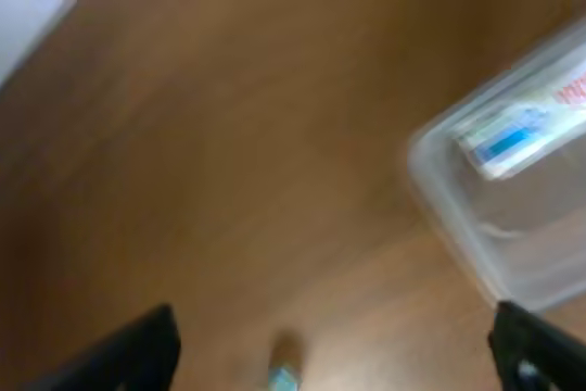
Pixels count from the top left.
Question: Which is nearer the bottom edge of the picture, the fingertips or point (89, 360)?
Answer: Point (89, 360)

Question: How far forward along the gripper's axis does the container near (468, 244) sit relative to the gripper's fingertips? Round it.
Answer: 20 cm

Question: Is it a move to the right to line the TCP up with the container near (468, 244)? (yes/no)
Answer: Yes

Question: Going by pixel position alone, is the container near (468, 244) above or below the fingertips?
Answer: Above

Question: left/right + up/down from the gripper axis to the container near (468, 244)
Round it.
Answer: Right by 12 cm; down by 11 cm

